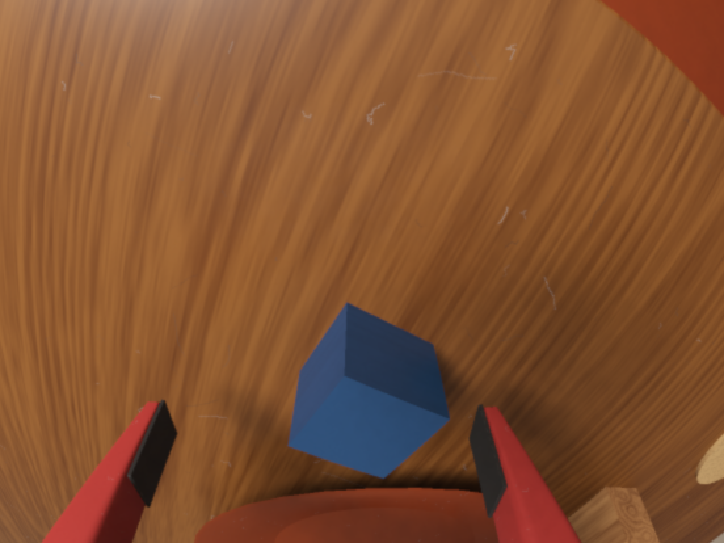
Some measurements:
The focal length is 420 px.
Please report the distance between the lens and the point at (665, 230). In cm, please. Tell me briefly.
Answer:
That's 13.0 cm.
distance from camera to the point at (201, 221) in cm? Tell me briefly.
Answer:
The depth is 12.7 cm.
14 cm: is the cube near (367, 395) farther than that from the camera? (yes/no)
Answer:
no
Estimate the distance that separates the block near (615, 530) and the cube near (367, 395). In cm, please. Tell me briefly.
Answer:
About 21.0 cm.
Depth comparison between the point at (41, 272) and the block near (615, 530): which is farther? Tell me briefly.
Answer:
I'd go with the block near (615, 530).
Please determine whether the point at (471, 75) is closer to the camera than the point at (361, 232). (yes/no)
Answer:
yes
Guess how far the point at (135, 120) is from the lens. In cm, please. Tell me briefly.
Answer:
About 11.0 cm.
